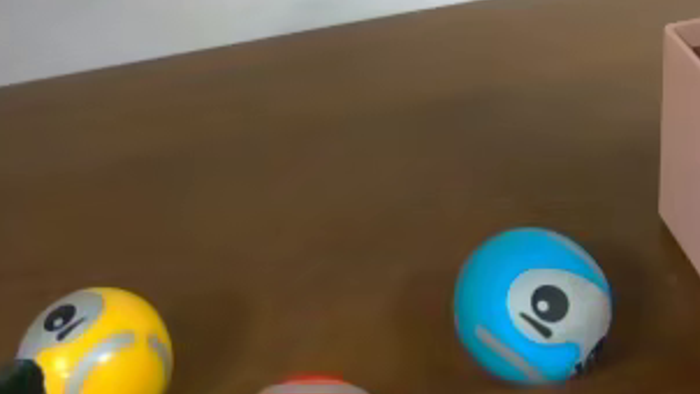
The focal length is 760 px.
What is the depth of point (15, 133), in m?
0.544
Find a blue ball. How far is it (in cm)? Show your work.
Pixel: (534, 300)
Opposite edges: (461, 271), (598, 340)
Size in the image = sqrt((598 - 461)^2 + (340 - 271)^2) = 153 px
Actual size ≈ 5.5 cm
Distance from the camera = focal length * actual size / size in the image = 760 * 5.5 / 153 = 27.3 cm
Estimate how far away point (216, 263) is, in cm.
38.9
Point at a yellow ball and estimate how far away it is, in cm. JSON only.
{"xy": [96, 341], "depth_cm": 27.6}
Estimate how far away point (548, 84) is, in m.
0.489
